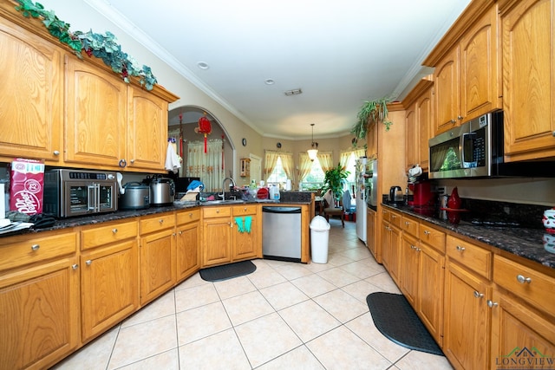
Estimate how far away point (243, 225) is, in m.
2.791
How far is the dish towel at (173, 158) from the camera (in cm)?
231.4
